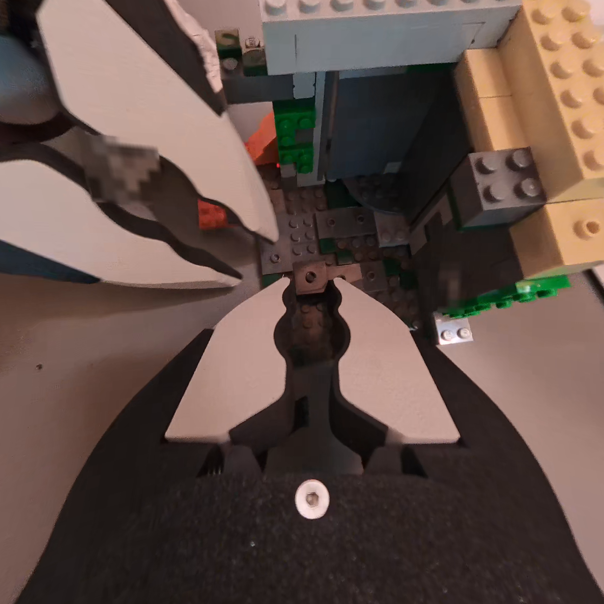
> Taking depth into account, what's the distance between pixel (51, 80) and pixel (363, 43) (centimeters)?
7.8 centimeters
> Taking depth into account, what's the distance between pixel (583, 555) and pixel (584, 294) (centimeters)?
12.8 centimeters
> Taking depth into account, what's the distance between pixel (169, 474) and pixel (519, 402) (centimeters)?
16.3 centimeters
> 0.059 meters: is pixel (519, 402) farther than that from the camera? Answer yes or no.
Yes
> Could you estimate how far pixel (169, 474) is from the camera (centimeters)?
5.8 centimeters
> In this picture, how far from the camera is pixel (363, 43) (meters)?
0.072 meters
